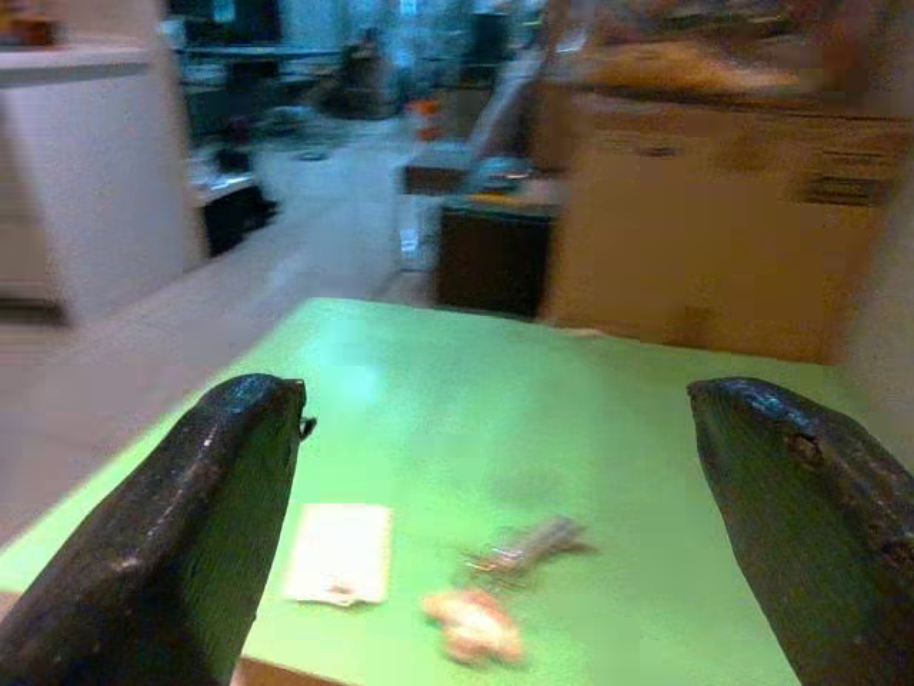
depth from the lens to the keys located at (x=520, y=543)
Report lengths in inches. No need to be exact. 15 inches
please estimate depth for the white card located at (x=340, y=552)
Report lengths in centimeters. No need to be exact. 37 centimeters
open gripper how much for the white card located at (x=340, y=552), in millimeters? 64 millimeters
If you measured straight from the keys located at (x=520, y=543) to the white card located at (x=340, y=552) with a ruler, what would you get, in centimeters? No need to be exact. 12 centimeters
